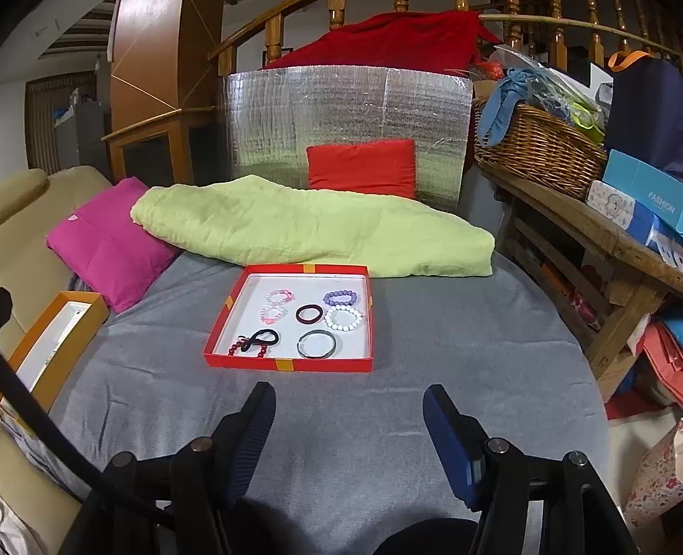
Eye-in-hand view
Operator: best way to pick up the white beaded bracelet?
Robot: Pinch it gently by the beads and lift slowly so the string doesn't get stretched.
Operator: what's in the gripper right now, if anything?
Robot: Nothing, the jaws are empty
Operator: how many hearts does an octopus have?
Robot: Three hearts
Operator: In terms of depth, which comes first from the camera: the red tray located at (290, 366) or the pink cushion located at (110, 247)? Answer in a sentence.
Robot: Checking the red tray located at (290, 366) against the pink cushion located at (110, 247), the one with less depth is the red tray.
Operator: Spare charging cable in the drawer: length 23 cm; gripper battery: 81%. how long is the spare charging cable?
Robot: The spare charging cable is 23 cm long.
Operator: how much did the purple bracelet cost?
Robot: Can't tell the price from a photo
